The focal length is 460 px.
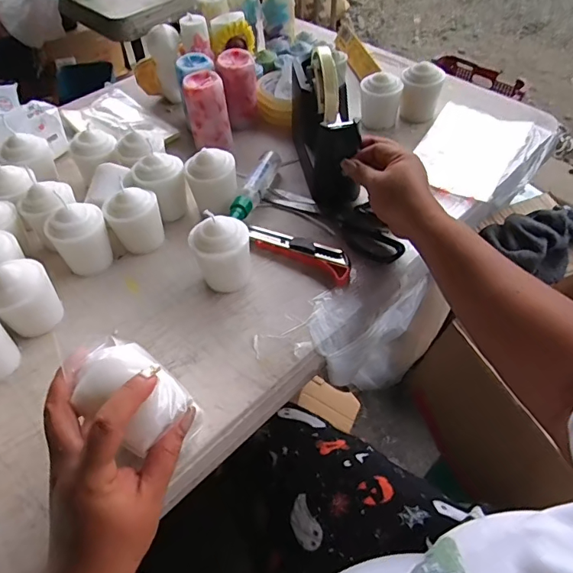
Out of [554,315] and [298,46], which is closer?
[554,315]

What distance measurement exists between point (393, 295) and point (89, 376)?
321 millimetres

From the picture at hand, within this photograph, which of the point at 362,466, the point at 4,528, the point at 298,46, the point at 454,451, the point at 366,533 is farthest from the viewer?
the point at 298,46

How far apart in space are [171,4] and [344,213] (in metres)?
0.75

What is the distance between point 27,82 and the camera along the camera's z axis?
4.341 ft

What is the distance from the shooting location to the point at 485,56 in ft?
7.91

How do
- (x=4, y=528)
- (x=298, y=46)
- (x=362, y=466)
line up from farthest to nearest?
(x=298, y=46) > (x=362, y=466) > (x=4, y=528)

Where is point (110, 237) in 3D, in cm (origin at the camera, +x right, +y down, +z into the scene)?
(-19.5, -5.5, 51.2)

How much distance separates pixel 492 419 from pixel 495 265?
21.0 cm

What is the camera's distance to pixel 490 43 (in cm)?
240.0

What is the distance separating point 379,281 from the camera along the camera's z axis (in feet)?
1.58

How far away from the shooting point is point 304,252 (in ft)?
1.62

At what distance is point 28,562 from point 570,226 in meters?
0.70

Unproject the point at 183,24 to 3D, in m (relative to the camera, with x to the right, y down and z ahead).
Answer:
(-0.146, -0.372, 0.658)

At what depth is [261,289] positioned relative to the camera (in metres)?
0.48

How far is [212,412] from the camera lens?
39.5 centimetres

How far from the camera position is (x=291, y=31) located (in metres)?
0.76

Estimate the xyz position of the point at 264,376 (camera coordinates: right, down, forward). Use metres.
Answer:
(-0.020, 0.081, 0.416)

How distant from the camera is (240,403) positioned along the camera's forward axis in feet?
1.31

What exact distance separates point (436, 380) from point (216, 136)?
426mm

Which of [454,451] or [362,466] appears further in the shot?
[454,451]

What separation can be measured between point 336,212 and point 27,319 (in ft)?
1.13

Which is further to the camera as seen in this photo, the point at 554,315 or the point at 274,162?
the point at 274,162
